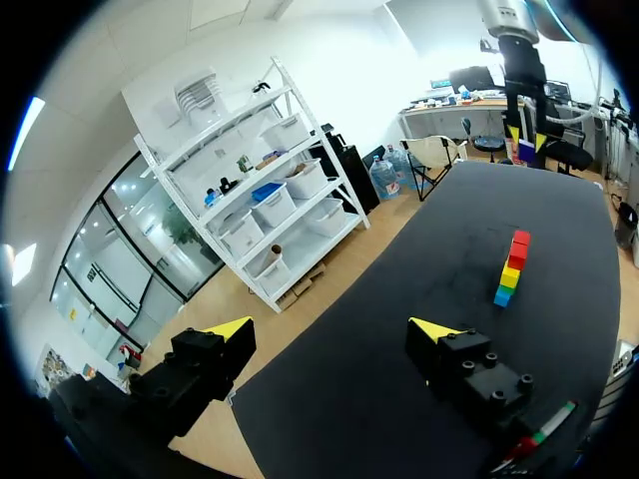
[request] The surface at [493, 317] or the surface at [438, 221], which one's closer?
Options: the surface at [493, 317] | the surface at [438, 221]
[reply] the surface at [493, 317]
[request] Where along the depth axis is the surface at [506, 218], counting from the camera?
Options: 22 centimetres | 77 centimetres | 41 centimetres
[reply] 41 centimetres
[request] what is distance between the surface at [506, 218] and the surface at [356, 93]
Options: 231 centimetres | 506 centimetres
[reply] 231 centimetres
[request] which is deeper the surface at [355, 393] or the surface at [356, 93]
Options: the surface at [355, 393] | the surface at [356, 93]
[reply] the surface at [356, 93]
